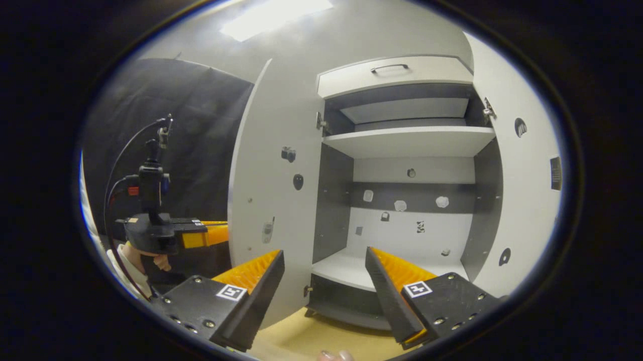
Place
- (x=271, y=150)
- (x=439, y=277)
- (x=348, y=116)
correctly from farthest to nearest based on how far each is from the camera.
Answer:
(x=348, y=116) → (x=271, y=150) → (x=439, y=277)

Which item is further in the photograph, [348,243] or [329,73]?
[348,243]

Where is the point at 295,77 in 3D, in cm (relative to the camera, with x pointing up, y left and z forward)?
(33.6, 7.7, 34.9)

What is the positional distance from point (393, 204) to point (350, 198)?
19.1 cm

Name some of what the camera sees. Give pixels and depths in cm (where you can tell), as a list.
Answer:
- light wooden floor (311, 338)
- bare white shelves (407, 143): 39.7 cm
- pale grey double-door shoe cabinet (402, 200): 57.9 cm

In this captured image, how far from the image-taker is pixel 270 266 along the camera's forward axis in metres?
0.11

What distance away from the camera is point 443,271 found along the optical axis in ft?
1.15

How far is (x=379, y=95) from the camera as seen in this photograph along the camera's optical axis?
1.268ft

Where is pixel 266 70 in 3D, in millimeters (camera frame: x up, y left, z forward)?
(302, 131, 269)

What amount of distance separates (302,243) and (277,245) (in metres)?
0.09

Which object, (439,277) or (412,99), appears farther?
(412,99)

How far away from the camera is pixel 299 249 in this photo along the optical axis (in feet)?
1.28

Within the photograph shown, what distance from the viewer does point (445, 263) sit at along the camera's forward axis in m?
0.41

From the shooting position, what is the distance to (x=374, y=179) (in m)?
0.66

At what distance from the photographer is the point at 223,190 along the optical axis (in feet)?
2.12

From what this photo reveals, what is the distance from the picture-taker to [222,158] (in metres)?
0.64

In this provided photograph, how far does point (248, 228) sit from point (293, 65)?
0.49m

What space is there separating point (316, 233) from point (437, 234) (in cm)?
45.5
